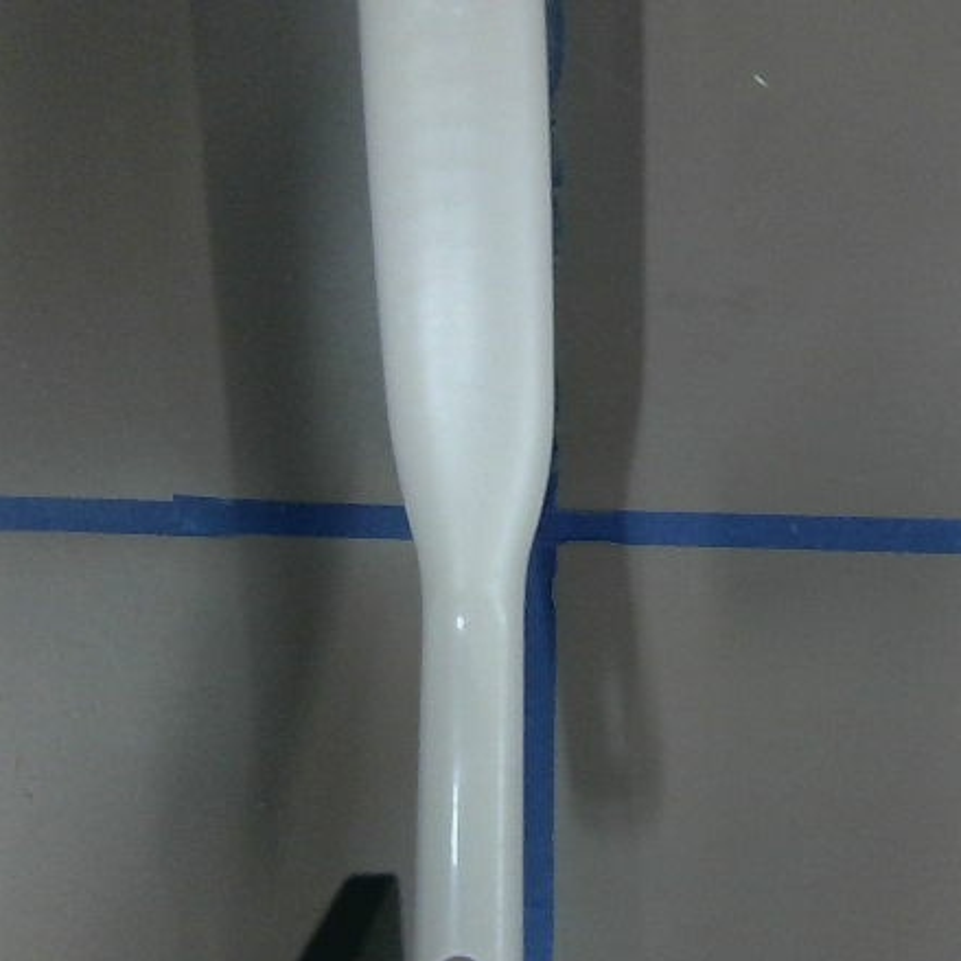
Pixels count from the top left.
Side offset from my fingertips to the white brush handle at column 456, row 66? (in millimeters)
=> left by 48 mm
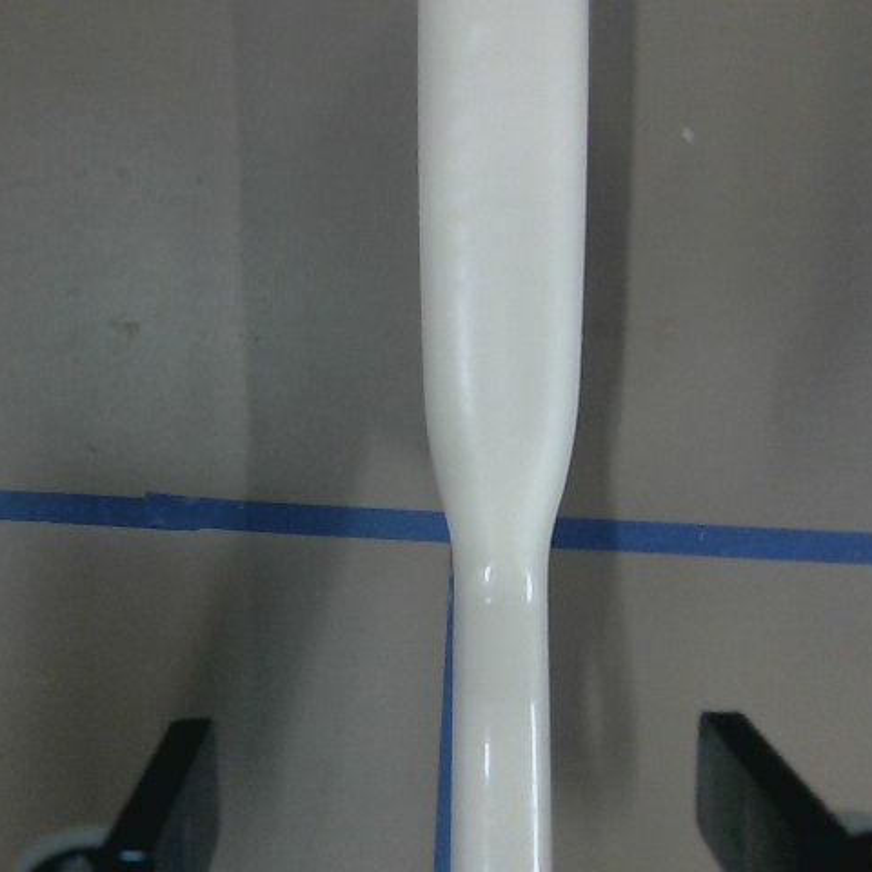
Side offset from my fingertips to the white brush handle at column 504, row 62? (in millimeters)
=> right by 12 mm
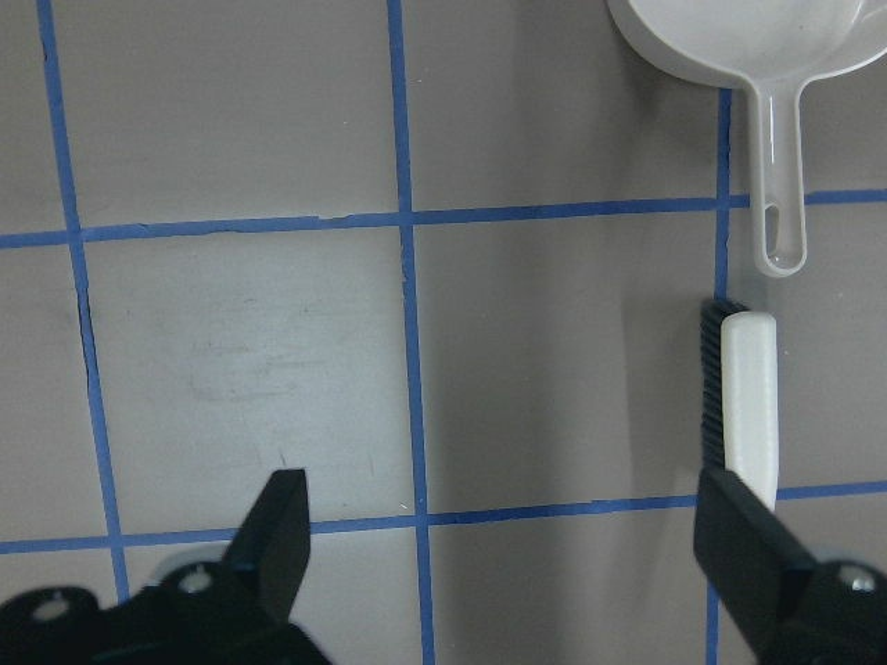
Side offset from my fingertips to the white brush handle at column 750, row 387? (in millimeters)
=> right by 187 mm
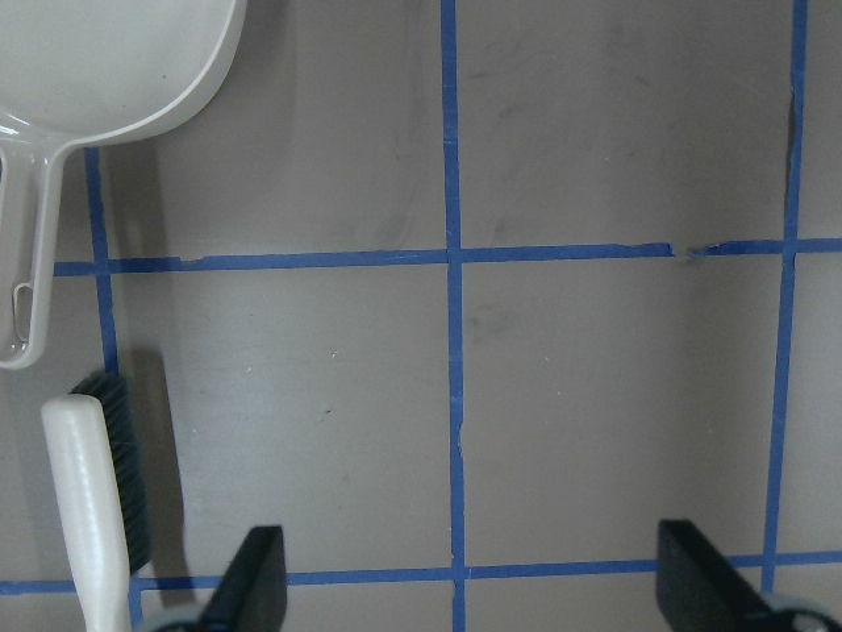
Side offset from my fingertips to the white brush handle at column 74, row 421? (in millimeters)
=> left by 235 mm
